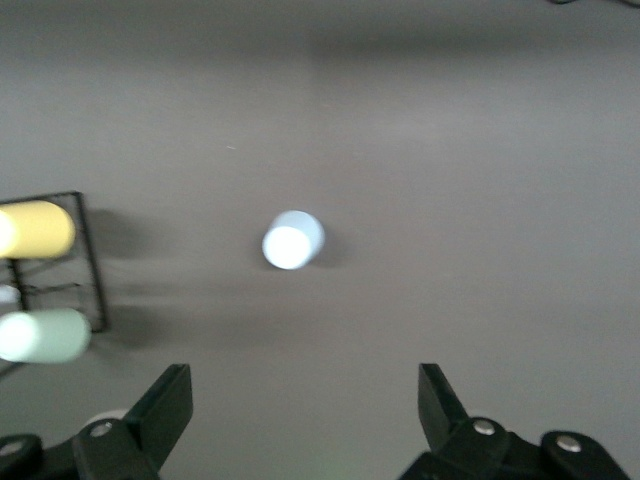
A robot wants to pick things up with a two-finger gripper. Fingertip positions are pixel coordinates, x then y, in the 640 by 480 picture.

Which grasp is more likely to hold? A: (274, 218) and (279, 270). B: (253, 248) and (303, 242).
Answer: A

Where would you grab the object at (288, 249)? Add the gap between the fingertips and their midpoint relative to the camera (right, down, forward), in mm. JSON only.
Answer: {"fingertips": [[267, 223], [318, 255]], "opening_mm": 81, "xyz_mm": [-40, -3, 521]}

